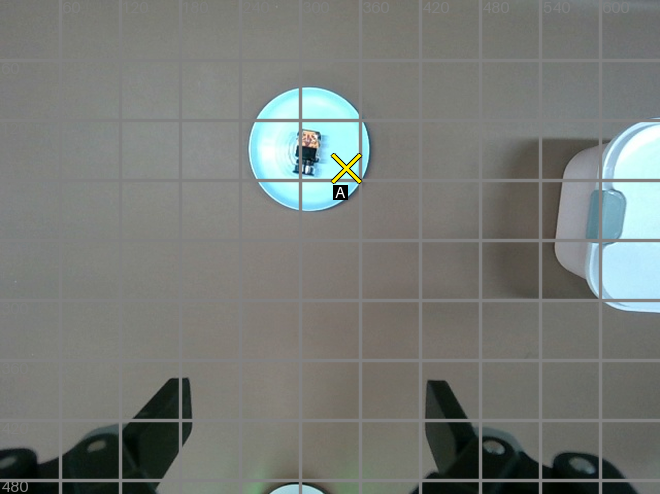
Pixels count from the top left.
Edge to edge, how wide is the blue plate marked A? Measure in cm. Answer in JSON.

{"result_cm": 18.7}

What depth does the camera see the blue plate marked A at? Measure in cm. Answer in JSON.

{"result_cm": 63.0}

